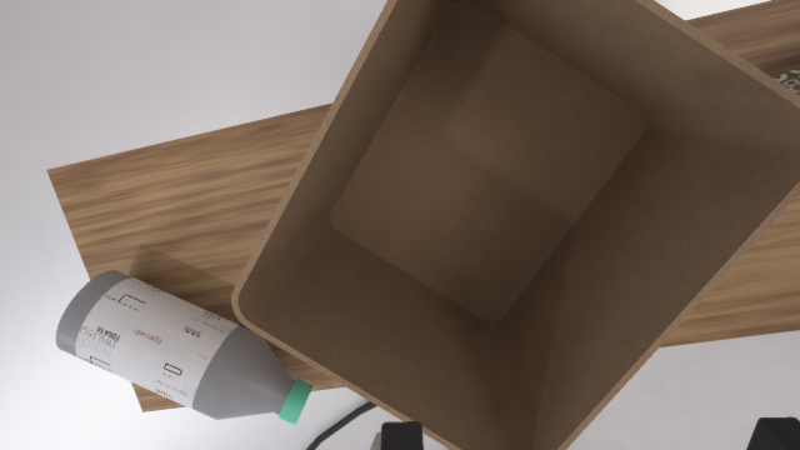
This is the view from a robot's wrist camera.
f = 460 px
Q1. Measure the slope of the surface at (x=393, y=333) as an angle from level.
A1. 90 deg.

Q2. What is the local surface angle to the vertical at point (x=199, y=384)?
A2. 77 deg.

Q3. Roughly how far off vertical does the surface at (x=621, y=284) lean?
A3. 0 deg.

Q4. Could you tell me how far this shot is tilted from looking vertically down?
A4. 16 deg.

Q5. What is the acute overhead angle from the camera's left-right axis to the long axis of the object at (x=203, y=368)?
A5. 23 deg.

